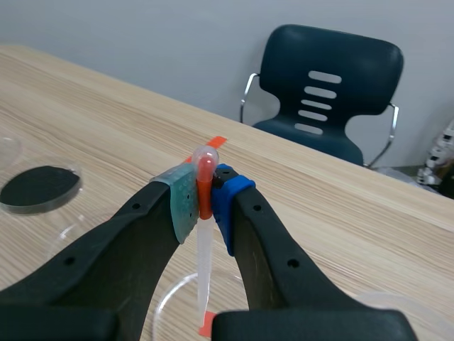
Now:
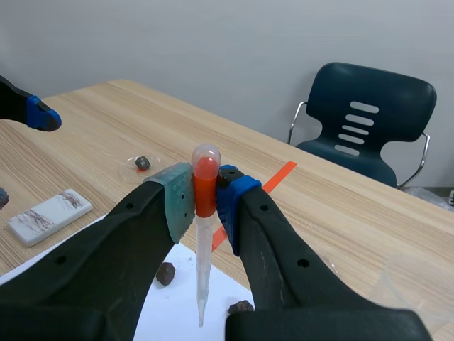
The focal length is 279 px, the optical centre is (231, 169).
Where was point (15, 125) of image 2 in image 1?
out of view
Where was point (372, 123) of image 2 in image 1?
[334, 95]
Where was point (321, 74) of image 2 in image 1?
[273, 39]
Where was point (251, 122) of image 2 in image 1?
[198, 101]
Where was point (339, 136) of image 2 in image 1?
[299, 112]
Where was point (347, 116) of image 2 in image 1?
[306, 89]
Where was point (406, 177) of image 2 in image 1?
[373, 156]
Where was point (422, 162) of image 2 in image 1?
[390, 137]
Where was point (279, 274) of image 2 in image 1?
on the gripper
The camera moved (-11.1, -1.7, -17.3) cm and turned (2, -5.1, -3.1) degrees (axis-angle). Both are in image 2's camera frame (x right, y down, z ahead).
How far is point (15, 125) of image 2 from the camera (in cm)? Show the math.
Match in image 1: out of view, so can't triangulate
Depth by eye ≈ 64.1 cm
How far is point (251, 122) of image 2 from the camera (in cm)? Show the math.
Match in image 1: (198, 101)
Lens distortion: small
Without the rotation = (198, 101) rotated by (-2, 5.1, 3.1) degrees = (227, 111)
Shift in x = 227 - 251 = -24 px
Pixels from centre = 227 - 231 = -4 px
Depth = (focal length × move right - pixels from centre × move ahead) / shift = (279 × (-11.1) - (-4) × (-17.3)) / (-24) = (-3096.9 - 69.2) / (-24) = -3166.1 / (-24) = 131.9 cm
